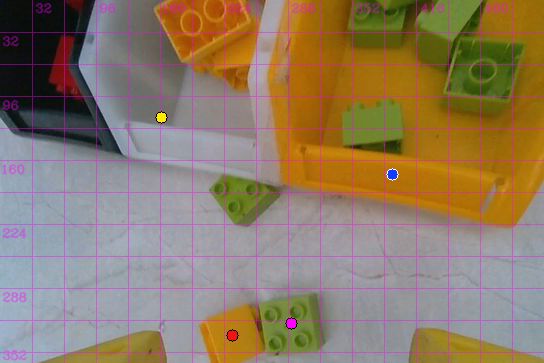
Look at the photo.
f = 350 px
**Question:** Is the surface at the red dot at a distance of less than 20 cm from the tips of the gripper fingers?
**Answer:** Yep.

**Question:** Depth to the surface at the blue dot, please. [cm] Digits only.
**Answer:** 17.2

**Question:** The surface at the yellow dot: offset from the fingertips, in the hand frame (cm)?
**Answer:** 9.0 to the left, 2.4 up, 19.3 forward

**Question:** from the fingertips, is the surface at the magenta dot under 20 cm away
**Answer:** Yep.

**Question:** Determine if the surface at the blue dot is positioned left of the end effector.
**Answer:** Nope.

